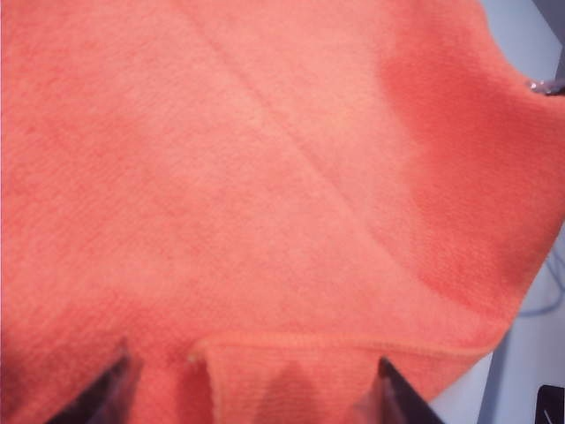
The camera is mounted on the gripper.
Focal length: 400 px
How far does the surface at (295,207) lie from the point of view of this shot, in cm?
16.9 cm
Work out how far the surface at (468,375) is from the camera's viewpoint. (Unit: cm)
20.5 cm
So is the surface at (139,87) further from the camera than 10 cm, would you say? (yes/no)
yes
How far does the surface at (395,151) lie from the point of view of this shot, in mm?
225 mm
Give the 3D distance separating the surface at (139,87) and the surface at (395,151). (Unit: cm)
14.0 cm
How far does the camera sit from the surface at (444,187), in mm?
212 mm
